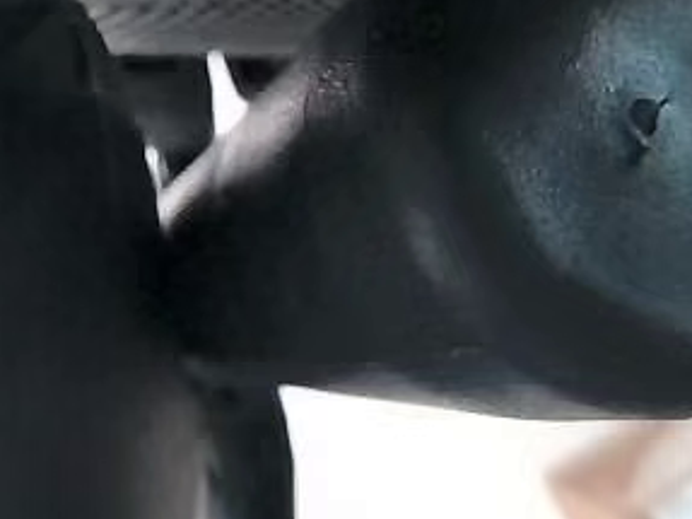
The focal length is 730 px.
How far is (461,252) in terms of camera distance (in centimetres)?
6.2

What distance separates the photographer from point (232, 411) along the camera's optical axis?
0.09 metres

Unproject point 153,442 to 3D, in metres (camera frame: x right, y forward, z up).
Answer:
(-0.021, 0.078, -0.020)

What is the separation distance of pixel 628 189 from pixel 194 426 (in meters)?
0.05

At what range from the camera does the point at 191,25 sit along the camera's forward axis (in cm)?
8.3

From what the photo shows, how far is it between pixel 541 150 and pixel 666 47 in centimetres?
1.2

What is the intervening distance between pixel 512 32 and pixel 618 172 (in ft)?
0.04

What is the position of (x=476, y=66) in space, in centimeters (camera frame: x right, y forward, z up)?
(1.0, 5.9, 1.5)

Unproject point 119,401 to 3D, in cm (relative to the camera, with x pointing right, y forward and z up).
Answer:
(-2.4, 7.4, -1.5)

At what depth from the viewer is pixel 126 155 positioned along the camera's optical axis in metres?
0.07

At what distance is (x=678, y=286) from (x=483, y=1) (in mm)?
27

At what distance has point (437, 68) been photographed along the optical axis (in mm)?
61

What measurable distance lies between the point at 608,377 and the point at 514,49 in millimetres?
28

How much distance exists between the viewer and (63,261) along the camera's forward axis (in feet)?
0.22

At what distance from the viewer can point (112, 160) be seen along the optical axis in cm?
7.2

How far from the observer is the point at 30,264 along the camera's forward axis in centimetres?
6.4

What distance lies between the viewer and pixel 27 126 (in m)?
0.06
